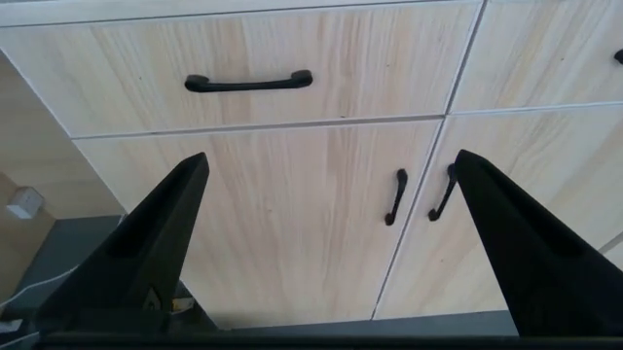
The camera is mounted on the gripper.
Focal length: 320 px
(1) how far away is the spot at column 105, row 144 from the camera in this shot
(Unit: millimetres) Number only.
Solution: 398
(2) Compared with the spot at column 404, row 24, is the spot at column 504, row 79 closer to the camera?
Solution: no
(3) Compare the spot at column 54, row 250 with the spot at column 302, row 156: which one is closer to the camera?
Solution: spot at column 302, row 156
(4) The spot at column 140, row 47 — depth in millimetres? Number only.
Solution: 301
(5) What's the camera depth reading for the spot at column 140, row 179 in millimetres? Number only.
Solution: 459
